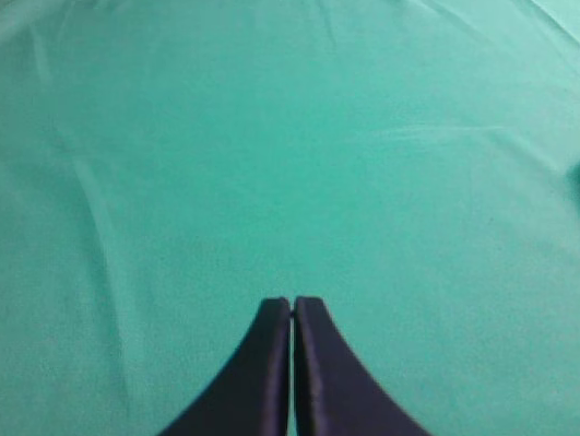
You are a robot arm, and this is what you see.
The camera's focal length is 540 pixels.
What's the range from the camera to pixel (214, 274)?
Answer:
310 millimeters
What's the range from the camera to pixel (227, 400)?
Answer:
78 millimeters
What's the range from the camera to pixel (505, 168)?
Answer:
364 millimeters
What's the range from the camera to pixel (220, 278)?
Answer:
309 millimeters
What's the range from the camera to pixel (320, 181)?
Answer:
362 millimeters
